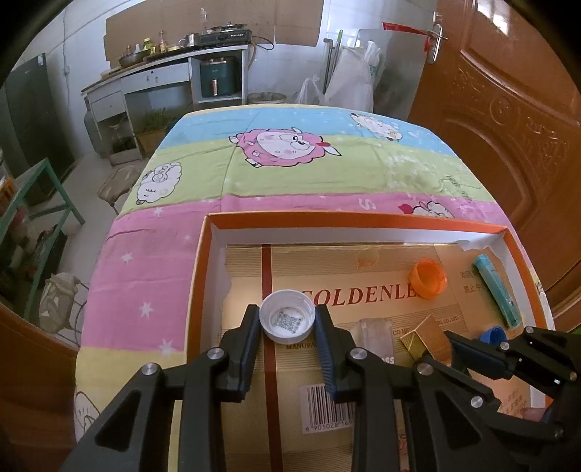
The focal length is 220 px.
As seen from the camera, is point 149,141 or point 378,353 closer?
point 378,353

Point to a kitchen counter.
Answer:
(163, 69)

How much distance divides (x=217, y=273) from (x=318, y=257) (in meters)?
0.069

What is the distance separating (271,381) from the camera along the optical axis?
10.4 centimetres

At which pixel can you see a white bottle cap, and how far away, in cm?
(288, 320), 12.0 cm

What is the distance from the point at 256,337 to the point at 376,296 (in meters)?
0.085

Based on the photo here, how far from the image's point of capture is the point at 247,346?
86 mm

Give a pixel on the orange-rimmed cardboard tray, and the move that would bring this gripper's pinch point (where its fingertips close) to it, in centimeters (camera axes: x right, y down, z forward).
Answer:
[349, 220], offset (4.1, -5.7, 1.4)

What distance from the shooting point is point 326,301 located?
136 mm

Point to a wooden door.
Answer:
(508,120)

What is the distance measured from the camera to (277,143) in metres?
0.251

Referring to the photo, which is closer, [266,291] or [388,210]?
[266,291]

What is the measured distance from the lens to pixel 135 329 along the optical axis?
0.114 m

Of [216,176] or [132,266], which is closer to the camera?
[132,266]

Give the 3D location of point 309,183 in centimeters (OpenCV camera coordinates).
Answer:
(2.0, -6.7, 20.6)

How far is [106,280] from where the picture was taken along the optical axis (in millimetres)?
130

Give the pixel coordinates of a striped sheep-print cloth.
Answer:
(291, 160)

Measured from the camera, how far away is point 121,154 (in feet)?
4.098

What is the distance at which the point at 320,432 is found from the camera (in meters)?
0.090

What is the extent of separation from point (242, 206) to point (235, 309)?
91 millimetres

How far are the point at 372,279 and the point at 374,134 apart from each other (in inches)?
10.60

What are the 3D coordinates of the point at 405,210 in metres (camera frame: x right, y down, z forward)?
(0.114, -0.042, 0.195)
